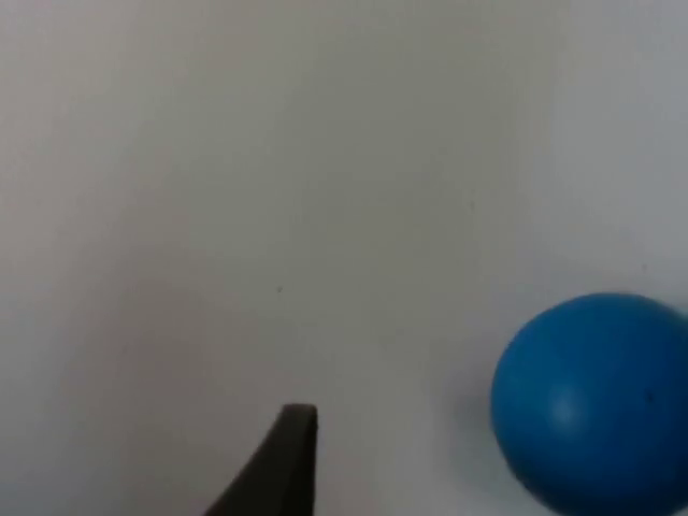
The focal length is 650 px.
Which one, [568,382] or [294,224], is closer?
[568,382]

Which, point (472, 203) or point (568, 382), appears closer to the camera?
point (568, 382)

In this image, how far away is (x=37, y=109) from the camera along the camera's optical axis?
0.148 m

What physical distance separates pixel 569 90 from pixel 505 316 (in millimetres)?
54

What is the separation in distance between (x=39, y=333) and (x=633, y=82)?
150 mm

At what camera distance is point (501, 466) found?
6.46 inches

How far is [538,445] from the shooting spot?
0.392ft

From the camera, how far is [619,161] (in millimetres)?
154

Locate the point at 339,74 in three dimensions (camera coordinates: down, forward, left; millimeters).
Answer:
(-46, 149, 1)

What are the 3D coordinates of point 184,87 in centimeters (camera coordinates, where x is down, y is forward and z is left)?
(-4.3, 14.8, 3.6)

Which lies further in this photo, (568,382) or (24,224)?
(24,224)

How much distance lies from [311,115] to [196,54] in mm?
29

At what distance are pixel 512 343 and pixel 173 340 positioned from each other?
0.079 meters

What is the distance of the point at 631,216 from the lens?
15.6 centimetres

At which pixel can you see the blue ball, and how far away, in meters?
(597, 403), 0.116 meters

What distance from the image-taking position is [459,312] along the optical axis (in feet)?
0.519

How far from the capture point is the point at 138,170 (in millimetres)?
151

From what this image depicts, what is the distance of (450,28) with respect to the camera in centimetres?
14.8
